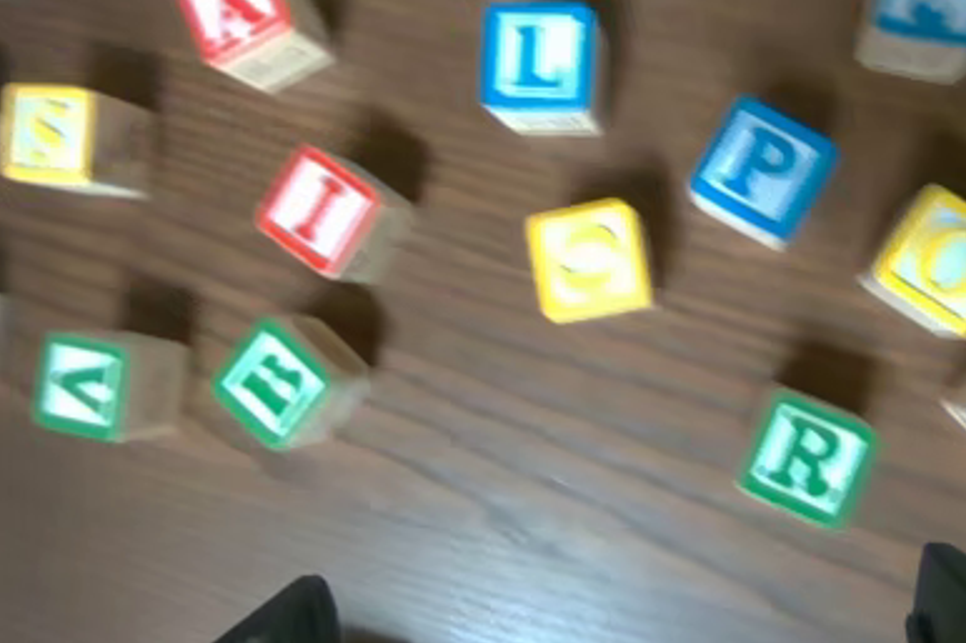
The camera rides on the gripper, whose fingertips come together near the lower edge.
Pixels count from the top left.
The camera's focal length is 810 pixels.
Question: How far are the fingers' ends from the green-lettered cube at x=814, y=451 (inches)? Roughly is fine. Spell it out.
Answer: five inches

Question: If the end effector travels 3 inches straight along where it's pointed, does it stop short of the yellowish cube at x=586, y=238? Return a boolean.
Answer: true

